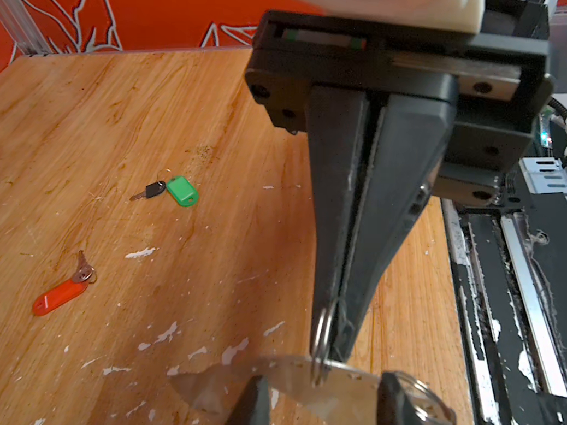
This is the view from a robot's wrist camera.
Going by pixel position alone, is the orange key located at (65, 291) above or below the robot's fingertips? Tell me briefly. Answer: In the 2D image, the orange key located at (65, 291) is above the robot's fingertips.
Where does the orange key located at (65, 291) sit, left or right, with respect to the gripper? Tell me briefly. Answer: Easy: left.
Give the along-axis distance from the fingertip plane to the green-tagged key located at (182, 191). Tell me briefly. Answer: 299 mm from the fingertips.
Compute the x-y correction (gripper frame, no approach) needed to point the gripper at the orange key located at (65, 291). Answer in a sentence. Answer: To line the gripper up with the orange key located at (65, 291) in its own frame, it should move 234 mm left and 150 mm down.
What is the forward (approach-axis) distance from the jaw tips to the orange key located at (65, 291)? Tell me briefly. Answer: About 200 mm.
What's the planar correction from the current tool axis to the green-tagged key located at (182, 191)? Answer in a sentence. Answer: The gripper should go 150 mm left and 103 mm down.
